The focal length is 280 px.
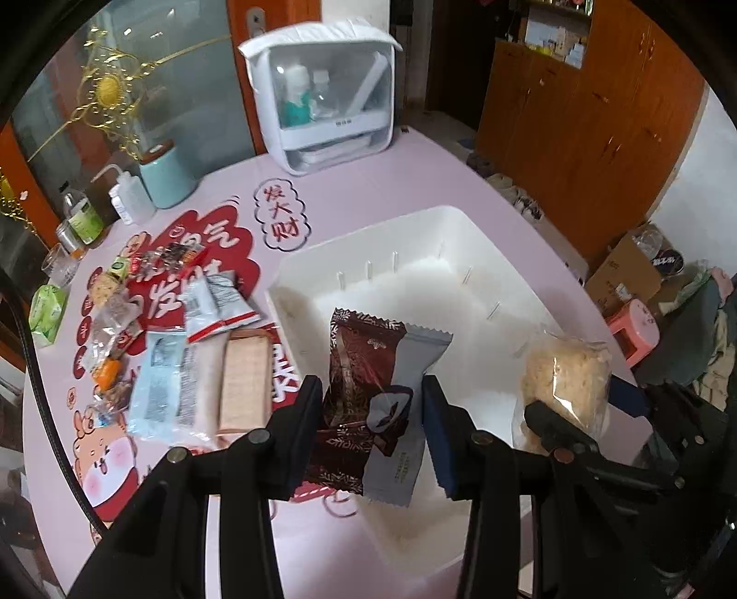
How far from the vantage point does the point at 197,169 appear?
56.1 centimetres

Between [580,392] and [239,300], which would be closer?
[580,392]

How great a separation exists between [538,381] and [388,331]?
96 mm

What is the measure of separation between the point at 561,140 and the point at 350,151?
1.534 m

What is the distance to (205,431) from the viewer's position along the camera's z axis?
0.817 feet

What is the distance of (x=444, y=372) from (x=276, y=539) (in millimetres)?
263

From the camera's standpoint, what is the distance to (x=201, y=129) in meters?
0.483

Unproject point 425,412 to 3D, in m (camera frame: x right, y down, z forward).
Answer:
(0.023, 0.039, 0.103)

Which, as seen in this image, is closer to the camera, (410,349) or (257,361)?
(410,349)

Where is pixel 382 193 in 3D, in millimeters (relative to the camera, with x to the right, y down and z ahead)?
(28, -212, 475)

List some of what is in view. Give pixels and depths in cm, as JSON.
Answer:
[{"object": "brown wrapper", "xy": [363, 392], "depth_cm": 11.4}, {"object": "bin", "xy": [461, 221], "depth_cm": 32.3}]

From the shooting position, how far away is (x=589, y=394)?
121 mm

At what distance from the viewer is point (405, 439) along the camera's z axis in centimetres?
11.0

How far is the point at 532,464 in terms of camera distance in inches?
2.59

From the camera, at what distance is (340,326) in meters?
0.122

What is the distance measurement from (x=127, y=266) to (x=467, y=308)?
1.913ft

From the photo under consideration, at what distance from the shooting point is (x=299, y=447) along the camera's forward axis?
0.256ft

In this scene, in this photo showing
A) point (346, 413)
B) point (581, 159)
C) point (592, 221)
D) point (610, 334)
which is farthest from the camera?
point (592, 221)
